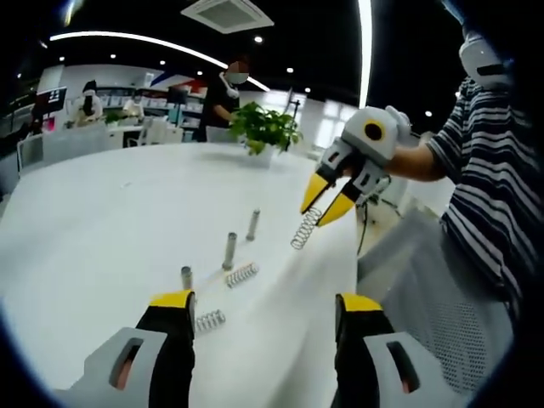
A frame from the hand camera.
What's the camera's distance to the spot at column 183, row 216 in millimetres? 331 mm.
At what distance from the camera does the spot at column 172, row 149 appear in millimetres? 903 mm.
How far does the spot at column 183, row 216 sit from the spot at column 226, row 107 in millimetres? 1349 mm.
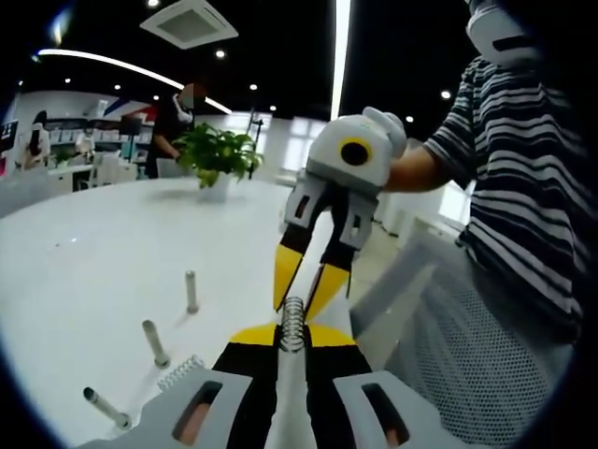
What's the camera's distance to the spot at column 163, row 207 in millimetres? 563 mm.
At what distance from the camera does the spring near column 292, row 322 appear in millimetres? 114 mm.
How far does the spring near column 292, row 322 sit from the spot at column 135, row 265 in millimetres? 303 mm.
